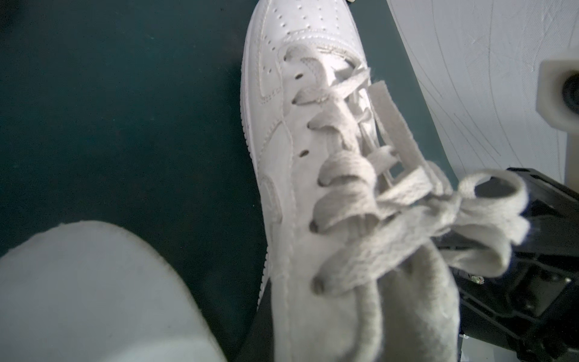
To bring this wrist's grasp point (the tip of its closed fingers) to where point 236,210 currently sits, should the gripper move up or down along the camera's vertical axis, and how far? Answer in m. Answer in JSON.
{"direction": "up", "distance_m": 0.028}

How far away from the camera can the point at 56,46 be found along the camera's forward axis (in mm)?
102

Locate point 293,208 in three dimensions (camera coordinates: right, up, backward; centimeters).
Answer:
(0.2, -1.1, -7.7)

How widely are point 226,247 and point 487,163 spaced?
0.552 meters

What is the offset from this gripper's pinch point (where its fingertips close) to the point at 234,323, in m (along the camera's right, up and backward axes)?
(-0.035, -0.039, -0.036)

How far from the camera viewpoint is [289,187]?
8.2 cm

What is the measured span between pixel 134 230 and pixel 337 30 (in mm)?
156

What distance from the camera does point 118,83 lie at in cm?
11.5

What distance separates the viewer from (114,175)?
0.354ft

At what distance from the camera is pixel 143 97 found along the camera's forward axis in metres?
0.121

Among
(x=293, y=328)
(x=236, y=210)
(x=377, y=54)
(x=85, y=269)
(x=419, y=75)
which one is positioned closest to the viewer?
(x=293, y=328)

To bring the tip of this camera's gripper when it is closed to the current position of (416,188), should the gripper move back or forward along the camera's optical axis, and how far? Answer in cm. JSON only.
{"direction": "back", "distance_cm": 2.8}

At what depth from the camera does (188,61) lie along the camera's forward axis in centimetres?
14.0

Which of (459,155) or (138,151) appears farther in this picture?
(459,155)

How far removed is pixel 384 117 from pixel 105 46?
0.154 m

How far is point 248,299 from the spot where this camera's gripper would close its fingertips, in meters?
0.059

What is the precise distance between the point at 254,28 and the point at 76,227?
140 millimetres

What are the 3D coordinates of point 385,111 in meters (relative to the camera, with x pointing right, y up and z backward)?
(0.043, 0.027, -0.088)

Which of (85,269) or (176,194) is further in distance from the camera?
(176,194)

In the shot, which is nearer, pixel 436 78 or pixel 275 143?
pixel 275 143

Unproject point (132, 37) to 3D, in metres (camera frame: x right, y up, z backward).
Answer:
(-0.094, 0.079, -0.123)

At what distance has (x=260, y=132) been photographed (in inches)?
4.30

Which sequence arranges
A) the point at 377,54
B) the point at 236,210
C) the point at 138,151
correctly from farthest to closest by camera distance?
the point at 377,54
the point at 236,210
the point at 138,151

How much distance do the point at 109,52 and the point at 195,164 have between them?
7.3 cm

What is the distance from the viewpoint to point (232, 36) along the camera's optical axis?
0.163 meters

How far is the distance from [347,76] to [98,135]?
135 mm

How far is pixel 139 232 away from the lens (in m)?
0.110
